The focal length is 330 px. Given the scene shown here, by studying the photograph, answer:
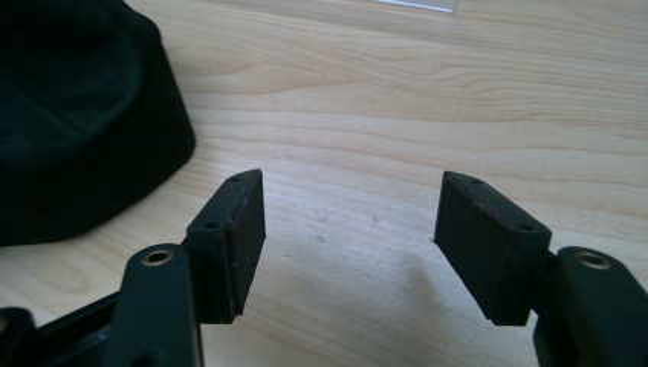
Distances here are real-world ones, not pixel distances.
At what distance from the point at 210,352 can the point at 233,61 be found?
0.15 m

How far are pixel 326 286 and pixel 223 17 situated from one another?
0.595 ft

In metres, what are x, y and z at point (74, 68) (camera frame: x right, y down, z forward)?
(-0.088, -0.041, 0.116)

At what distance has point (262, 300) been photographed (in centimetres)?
11.5

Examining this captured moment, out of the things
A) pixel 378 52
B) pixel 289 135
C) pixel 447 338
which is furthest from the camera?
pixel 378 52

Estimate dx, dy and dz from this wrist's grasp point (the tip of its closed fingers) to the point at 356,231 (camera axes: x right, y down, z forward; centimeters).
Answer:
(0.4, 1.2, 1.4)

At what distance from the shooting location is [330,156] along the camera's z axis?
5.75 inches

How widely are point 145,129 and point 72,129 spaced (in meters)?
0.02

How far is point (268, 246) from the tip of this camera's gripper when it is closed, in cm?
3.7

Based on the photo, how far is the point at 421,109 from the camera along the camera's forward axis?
15.8 cm

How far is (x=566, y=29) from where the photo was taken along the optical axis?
182 mm

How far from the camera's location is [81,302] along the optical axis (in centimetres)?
11.9

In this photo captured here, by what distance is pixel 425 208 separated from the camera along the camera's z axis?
0.427 ft

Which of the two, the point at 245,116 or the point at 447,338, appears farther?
the point at 245,116

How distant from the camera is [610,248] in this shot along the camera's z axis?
117 mm

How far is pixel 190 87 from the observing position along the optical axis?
6.93 inches

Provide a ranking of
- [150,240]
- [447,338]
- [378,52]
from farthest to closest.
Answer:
1. [378,52]
2. [150,240]
3. [447,338]

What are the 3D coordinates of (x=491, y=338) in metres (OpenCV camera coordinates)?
(0.053, 0.049, 0.104)

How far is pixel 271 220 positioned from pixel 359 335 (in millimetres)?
53

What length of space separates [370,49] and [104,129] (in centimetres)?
13.5

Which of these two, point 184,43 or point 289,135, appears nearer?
point 289,135

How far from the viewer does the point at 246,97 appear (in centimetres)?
17.0

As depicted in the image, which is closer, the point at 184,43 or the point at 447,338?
the point at 447,338

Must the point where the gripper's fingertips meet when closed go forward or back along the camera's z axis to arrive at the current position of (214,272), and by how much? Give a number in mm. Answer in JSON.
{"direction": "back", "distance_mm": 48}

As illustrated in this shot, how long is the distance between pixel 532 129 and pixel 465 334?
0.315ft

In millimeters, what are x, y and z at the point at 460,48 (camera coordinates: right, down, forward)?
(75, -73, 179)

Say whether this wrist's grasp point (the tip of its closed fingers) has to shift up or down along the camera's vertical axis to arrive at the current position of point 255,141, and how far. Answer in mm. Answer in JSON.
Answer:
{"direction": "up", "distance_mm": 26}
